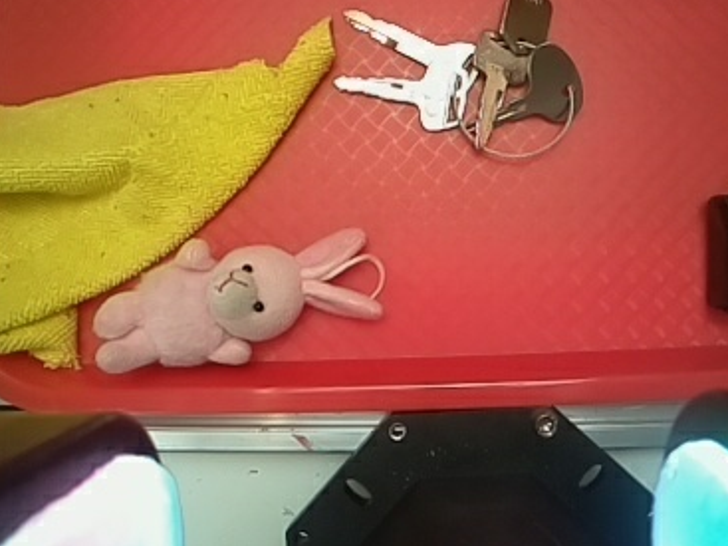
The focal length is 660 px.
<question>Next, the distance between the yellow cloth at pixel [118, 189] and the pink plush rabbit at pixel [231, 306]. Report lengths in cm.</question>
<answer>~8 cm</answer>
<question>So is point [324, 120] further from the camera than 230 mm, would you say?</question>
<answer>yes</answer>
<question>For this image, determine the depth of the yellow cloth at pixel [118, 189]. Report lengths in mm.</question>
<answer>~314 mm</answer>
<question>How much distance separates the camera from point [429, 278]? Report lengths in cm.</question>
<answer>~31 cm</answer>
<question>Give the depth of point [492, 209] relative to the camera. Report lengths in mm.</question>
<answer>~304 mm</answer>
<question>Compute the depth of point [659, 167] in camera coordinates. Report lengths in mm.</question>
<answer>~298 mm</answer>
